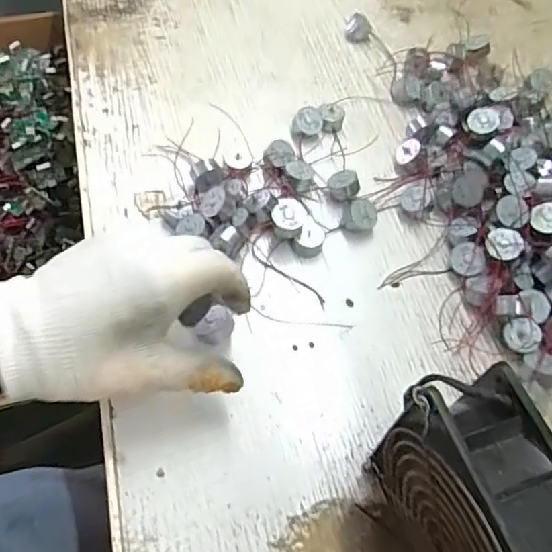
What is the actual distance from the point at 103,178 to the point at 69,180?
0.142 metres

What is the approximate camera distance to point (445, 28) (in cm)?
55.5

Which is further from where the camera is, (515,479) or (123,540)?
(123,540)

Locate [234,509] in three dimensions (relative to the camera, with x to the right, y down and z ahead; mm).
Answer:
(-24, 132, 300)

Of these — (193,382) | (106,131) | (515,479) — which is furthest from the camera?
(106,131)

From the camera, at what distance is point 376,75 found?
504 millimetres

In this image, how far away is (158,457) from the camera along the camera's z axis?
313 mm

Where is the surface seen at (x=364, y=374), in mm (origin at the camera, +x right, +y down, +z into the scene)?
(59, 65, 350)

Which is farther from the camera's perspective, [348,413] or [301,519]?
[348,413]

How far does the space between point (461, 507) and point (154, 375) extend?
0.522ft

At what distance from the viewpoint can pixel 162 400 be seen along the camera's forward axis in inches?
13.07

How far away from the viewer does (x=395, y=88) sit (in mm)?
491

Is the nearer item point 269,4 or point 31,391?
point 31,391

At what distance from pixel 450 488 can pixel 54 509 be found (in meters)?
0.283

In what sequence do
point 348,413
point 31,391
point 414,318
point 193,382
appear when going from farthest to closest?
point 414,318, point 348,413, point 193,382, point 31,391

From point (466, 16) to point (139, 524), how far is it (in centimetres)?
56.2

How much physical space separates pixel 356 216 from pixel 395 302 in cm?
7.1

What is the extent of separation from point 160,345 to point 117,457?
0.079 m

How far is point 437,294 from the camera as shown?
0.385 m

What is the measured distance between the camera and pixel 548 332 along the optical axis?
0.353 m

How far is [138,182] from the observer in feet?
1.369

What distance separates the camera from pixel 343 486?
311 millimetres

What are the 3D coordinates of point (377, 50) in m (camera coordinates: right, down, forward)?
(0.101, -0.224, 0.527)
